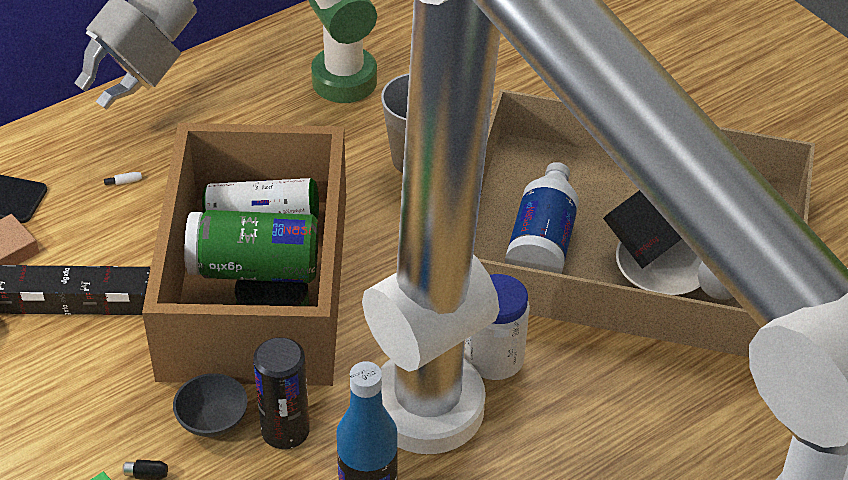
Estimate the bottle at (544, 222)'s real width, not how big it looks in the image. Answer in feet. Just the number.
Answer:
0.2
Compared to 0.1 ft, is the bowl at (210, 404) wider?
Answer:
Yes.
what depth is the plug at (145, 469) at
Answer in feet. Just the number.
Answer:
5.2
